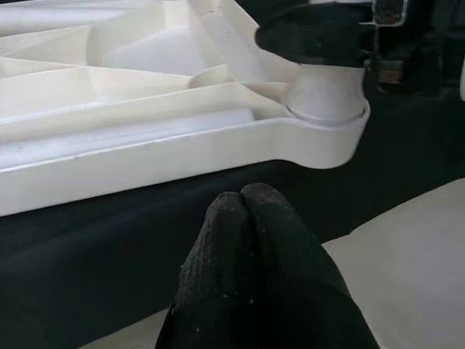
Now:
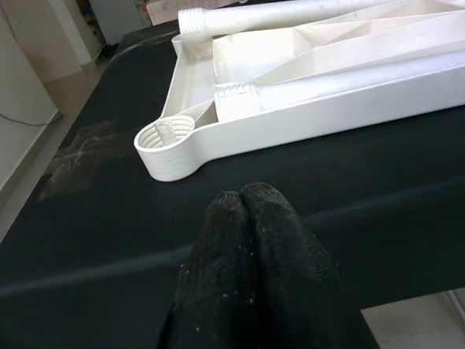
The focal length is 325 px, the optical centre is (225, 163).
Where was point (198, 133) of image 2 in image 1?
out of view
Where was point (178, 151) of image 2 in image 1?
out of view
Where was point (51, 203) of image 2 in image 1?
out of view
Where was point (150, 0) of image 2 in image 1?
out of view
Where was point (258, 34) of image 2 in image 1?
out of view
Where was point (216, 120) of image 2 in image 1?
out of view
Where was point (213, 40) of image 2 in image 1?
out of view
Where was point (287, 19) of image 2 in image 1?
out of view
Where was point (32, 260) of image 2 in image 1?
out of view
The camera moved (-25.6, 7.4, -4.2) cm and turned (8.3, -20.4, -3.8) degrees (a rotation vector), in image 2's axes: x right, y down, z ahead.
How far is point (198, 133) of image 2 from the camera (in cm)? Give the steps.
In image 1: out of view, so can't triangulate
Depth by eye ≈ 26.0 cm
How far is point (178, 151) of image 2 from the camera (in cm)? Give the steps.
In image 1: out of view, so can't triangulate
Depth by eye ≈ 25.7 cm
